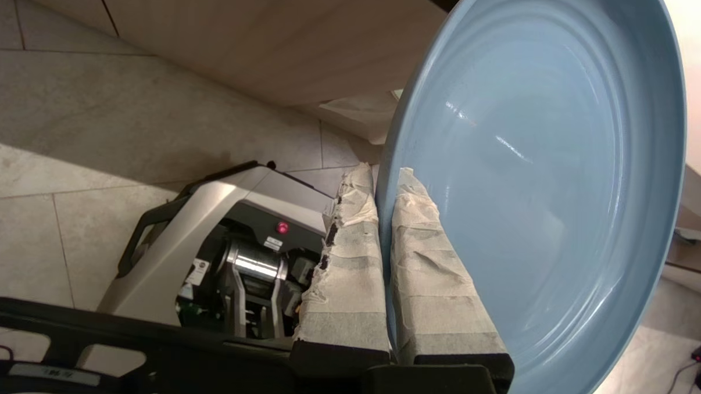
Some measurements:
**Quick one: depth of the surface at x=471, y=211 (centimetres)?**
17.0 cm

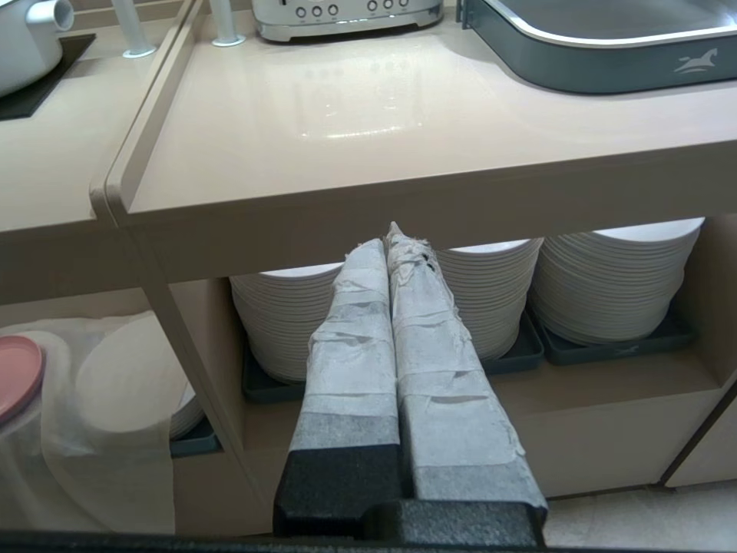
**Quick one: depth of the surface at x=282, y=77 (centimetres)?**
67.5 cm

